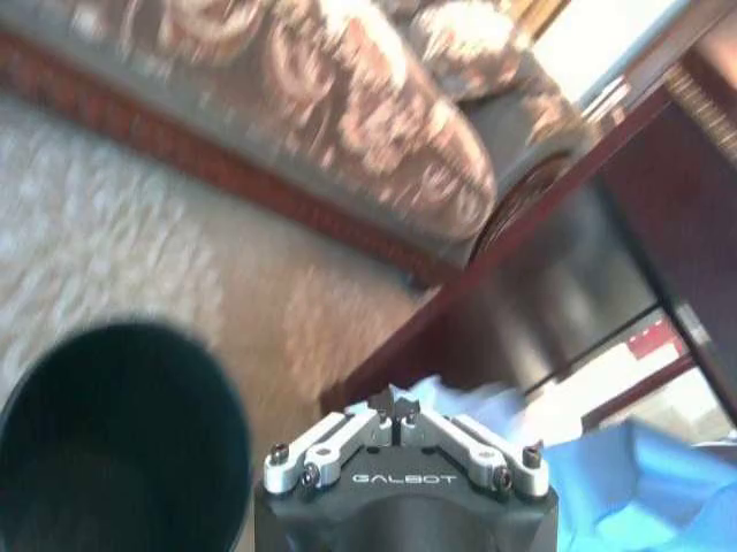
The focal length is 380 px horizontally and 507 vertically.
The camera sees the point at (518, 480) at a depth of 12.8 cm.
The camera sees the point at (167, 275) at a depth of 73.3 cm.
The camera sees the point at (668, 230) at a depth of 52.1 cm.
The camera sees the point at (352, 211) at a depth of 104.1 cm.
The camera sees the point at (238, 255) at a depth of 88.8 cm.
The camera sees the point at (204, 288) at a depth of 78.1 cm.
